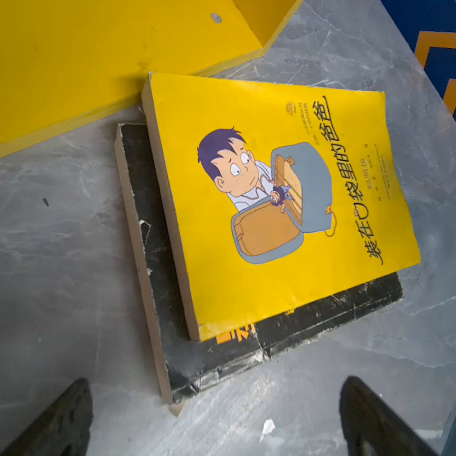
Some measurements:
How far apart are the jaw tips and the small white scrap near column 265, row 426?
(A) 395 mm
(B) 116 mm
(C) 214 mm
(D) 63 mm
(B) 116 mm
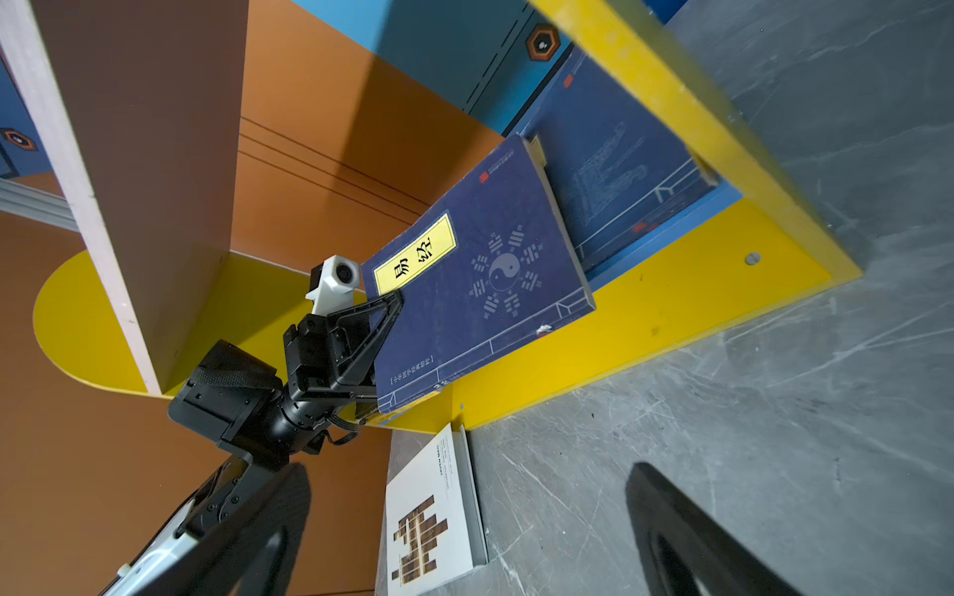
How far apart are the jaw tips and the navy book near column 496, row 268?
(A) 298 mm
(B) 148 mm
(B) 148 mm
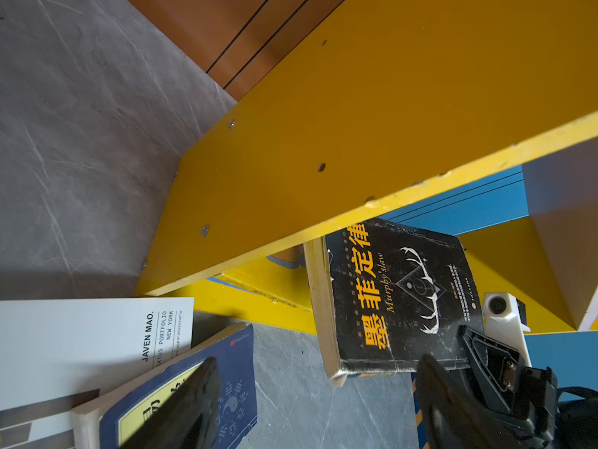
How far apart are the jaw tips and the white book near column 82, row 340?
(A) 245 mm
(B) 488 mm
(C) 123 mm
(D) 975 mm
(A) 245 mm
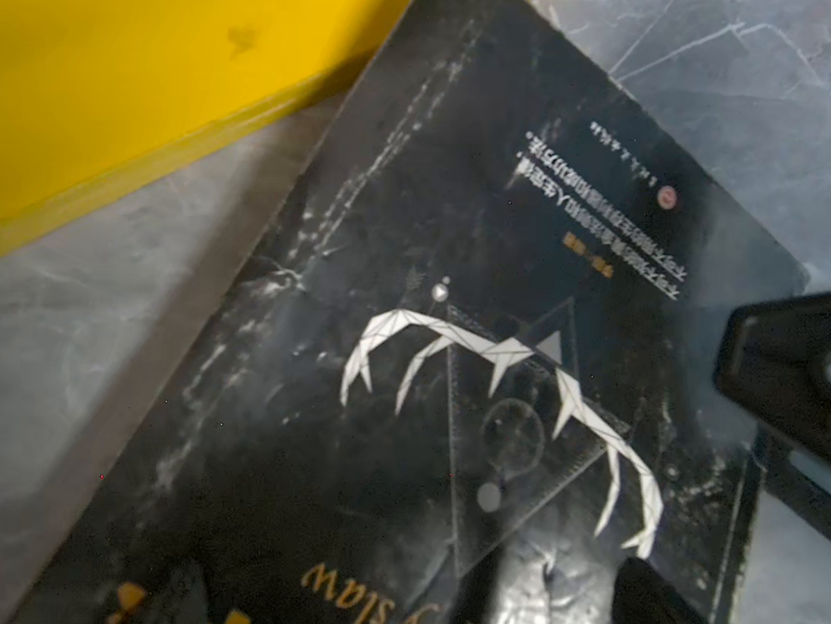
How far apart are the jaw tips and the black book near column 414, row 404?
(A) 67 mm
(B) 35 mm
(B) 35 mm
